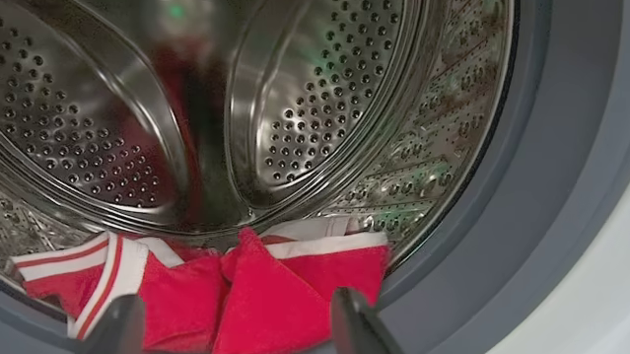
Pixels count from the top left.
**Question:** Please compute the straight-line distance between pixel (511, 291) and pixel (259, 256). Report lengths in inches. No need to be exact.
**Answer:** 5 inches

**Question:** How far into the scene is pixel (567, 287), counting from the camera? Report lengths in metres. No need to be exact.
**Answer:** 0.24 metres

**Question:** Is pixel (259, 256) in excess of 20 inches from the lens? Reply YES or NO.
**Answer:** NO

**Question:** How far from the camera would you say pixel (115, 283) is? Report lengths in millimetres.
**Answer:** 243 millimetres

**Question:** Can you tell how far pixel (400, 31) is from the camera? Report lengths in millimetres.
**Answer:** 492 millimetres

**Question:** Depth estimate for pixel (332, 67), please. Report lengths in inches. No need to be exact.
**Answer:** 19 inches

